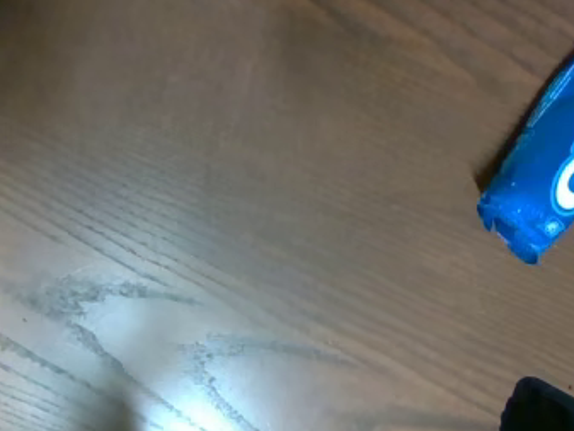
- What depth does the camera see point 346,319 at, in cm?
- Estimated at 34.8 cm.
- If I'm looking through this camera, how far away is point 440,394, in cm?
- Point 440,394 sits about 36.0 cm away.
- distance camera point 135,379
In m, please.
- The camera is 0.341 m from point 135,379.
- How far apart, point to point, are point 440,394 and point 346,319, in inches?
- ~3.1 in
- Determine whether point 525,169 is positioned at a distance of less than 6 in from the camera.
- no
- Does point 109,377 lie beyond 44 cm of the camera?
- no
